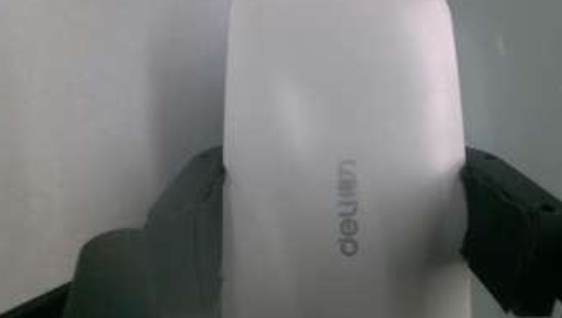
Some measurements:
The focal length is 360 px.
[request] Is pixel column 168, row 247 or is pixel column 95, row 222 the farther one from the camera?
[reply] pixel column 95, row 222
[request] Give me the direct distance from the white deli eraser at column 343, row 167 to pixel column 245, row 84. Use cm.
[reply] 2.9 centimeters
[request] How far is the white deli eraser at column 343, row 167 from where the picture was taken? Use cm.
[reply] 7.6 centimeters
